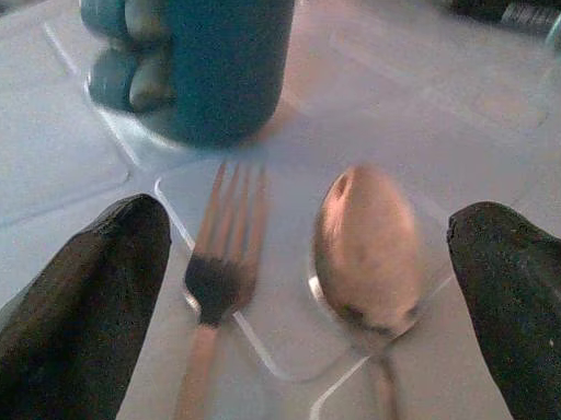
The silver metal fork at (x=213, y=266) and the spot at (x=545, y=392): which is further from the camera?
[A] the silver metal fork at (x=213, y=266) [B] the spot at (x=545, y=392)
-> A
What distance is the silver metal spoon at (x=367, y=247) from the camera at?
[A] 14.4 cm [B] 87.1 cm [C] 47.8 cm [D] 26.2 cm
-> A
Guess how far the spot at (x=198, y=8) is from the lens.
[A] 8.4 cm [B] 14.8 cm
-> B
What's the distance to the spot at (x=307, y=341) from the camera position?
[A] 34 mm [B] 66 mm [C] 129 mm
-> C
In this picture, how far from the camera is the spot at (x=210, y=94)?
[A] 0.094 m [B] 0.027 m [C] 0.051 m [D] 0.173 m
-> D
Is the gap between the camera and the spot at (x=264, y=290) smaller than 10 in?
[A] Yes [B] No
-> A
